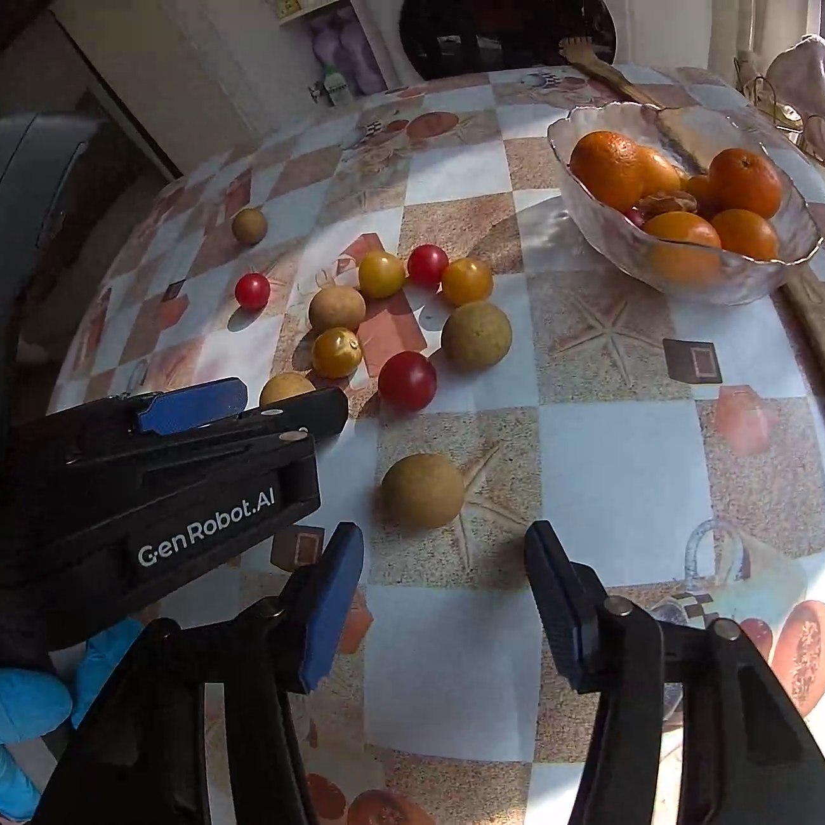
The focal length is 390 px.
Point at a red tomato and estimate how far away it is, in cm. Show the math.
Location: (407, 379)
Opposite edges: (382, 366), (434, 393)
Span in the image = sqrt((434 - 382)**2 + (393 - 366)**2) = 59 px
Actual span ~ 2.2 cm
Distance = focal length * actual span / span in the image = 390 * 2.2 / 59 = 14.5 cm
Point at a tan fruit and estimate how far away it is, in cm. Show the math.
Location: (421, 488)
Opposite edges: (381, 491), (464, 491)
Span in the image = 464 - 381 = 83 px
Actual span ~ 2.7 cm
Distance = focal length * actual span / span in the image = 390 * 2.7 / 83 = 12.7 cm
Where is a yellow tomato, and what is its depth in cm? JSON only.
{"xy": [468, 279], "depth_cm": 15.0}
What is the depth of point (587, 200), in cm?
11.6
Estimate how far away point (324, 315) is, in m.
0.16
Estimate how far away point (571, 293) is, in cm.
15.4
